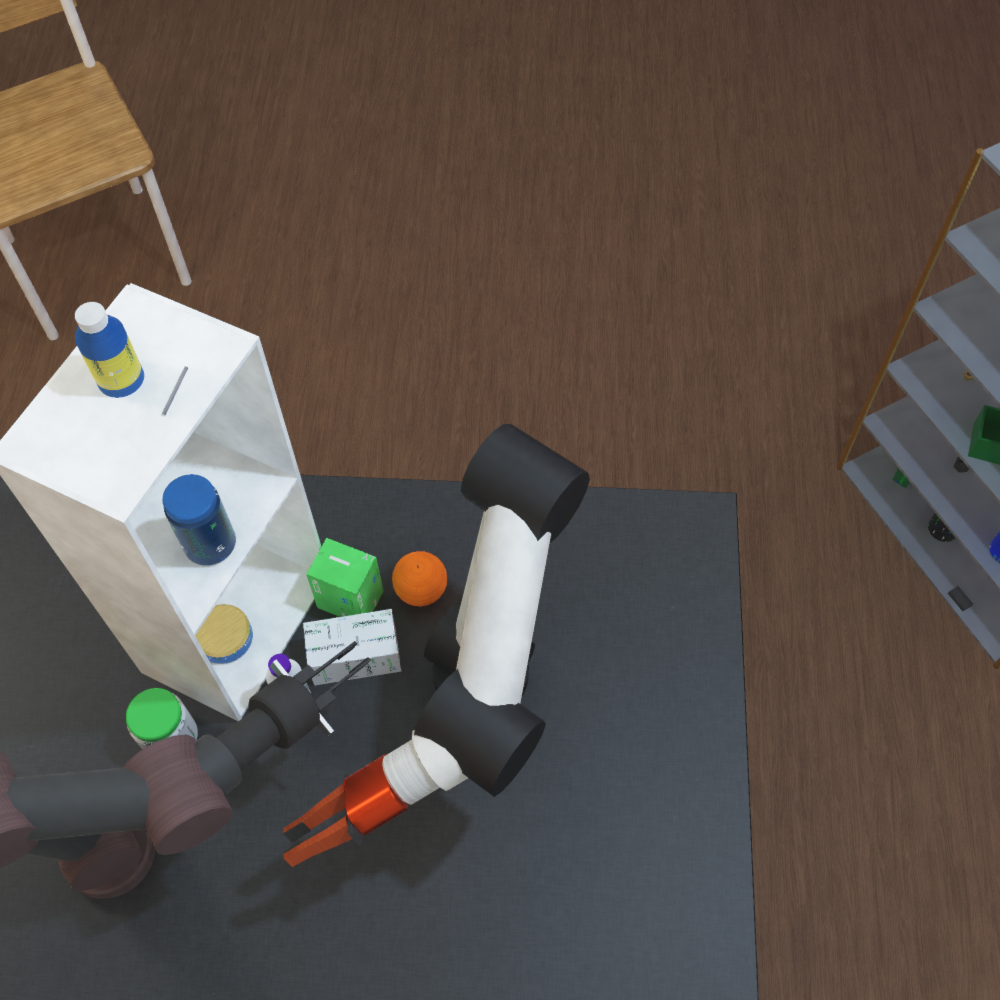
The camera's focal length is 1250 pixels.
Q: Determine the distance from the bottle at (x=107, y=351) to the jar at (x=199, y=519). Give it in m.
A: Measured in 3D, the distance from the bottle at (x=107, y=351) to the jar at (x=199, y=519) is 0.28 m.
Q: What distance is there between the can at (x=225, y=634) and the surface at (x=564, y=545) (m)?
A: Between the can at (x=225, y=634) and the surface at (x=564, y=545), the distance is 0.53 m.
Q: Tell me the distance between the camera and the jar at (x=199, y=519). Give it in m.
A: The distance from the camera to the jar at (x=199, y=519) is 1.49 m.
Q: camera to the bottle at (x=107, y=351) distance pls
Give it in m.
A: The distance between the lens and the bottle at (x=107, y=351) is 1.29 m.
Q: Does the gap between the lens and the surface at (x=310, y=595) exceed 1.2 m? Write 1 for yes and 0 for no.
A: 1
